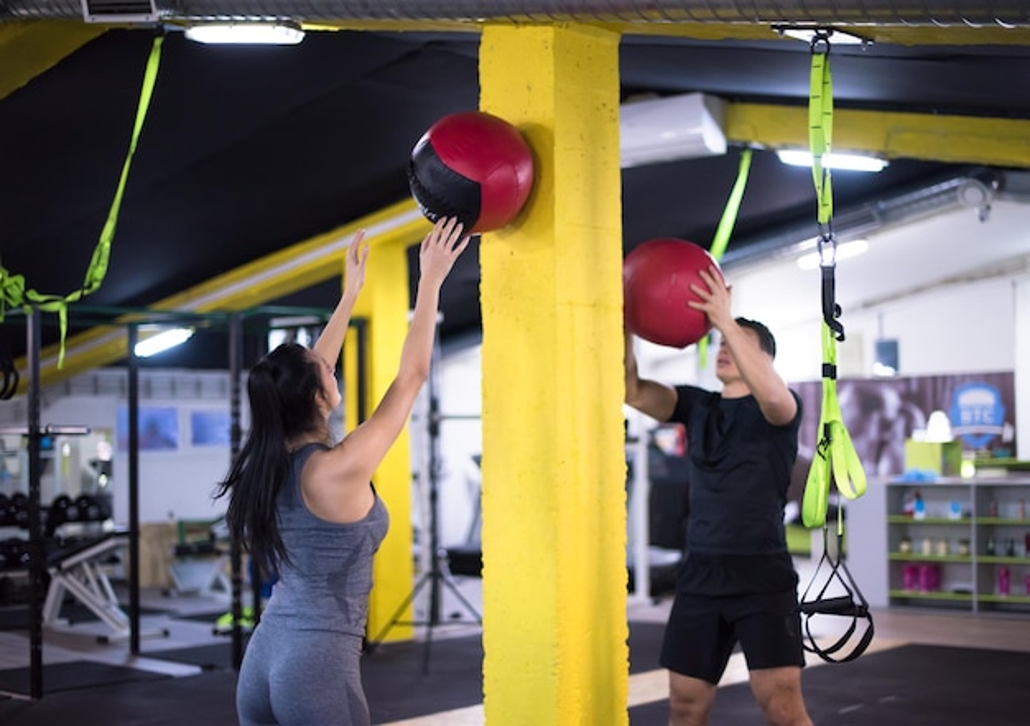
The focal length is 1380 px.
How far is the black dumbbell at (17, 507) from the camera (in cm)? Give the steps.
Opposite edges: (20, 492), (17, 526)
Actual size ≈ 22.4 cm
Size in pixels = √((20 - 17)² + (526 - 492)²) = 34 px
Distance from the camera = focal length · actual size / size in pixels = 1380 · 22.4 / 34 = 909.2 cm
